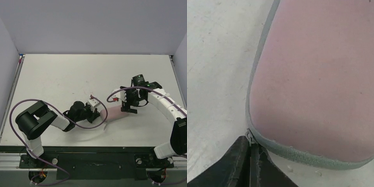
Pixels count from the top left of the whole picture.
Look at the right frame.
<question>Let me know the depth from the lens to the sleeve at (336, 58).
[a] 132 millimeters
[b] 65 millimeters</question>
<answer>a</answer>
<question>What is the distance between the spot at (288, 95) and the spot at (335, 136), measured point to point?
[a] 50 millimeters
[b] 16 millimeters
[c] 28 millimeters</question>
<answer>c</answer>
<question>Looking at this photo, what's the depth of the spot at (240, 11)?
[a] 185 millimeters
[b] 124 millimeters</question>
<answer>a</answer>
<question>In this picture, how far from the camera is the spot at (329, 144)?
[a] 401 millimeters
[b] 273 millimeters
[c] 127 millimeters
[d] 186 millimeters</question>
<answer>c</answer>
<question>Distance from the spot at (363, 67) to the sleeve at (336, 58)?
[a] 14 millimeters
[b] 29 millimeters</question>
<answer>a</answer>
